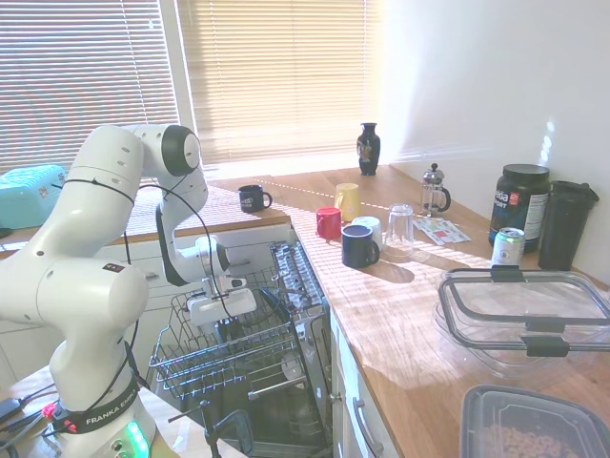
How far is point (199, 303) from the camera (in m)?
1.12
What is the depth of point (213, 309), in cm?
112.5
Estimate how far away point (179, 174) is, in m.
0.75
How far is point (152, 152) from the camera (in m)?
0.72
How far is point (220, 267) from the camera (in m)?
1.05
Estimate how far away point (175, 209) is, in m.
0.91
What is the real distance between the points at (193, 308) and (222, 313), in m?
0.09
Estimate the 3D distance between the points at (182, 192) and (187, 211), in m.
0.06
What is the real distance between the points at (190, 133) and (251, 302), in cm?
57.8
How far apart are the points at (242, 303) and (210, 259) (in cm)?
19.2
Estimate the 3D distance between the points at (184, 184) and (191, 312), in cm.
43.7
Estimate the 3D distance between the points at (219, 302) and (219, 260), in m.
0.17
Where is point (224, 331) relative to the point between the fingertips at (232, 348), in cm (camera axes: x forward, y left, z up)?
-0.6, 2.2, 5.3
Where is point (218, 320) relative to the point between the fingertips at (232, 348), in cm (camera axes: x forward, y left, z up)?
-0.2, 4.0, 8.7
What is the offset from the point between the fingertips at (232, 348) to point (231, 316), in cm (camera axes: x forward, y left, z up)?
0.3, 0.4, 9.7
